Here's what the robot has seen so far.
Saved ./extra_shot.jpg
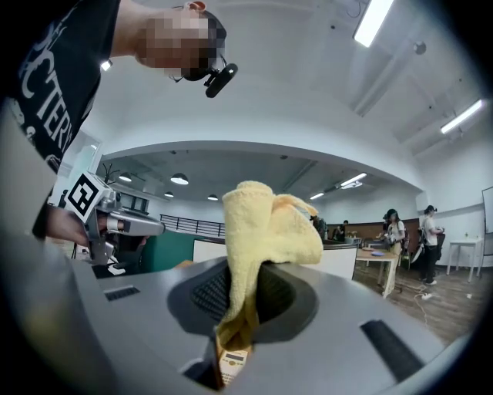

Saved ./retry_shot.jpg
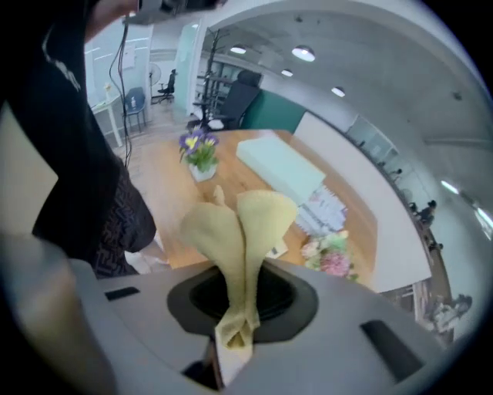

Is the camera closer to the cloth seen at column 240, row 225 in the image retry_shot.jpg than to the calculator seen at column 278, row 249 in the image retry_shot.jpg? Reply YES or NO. YES
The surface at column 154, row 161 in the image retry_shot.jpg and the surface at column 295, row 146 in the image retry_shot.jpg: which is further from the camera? surface at column 295, row 146 in the image retry_shot.jpg
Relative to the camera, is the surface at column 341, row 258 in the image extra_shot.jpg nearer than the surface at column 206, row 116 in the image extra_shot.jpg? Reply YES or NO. YES
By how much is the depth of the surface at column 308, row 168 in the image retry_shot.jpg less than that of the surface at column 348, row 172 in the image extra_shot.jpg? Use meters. 2.73
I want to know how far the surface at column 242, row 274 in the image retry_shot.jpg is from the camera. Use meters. 0.08
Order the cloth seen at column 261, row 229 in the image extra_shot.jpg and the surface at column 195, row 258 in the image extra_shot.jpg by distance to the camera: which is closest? cloth seen at column 261, row 229 in the image extra_shot.jpg
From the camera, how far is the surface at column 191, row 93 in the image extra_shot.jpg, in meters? 1.35
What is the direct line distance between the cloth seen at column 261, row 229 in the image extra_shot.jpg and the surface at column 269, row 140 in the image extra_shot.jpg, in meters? 1.43
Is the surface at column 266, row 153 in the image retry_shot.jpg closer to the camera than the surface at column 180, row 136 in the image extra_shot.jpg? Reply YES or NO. YES
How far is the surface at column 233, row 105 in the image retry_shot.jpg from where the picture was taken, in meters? 1.11
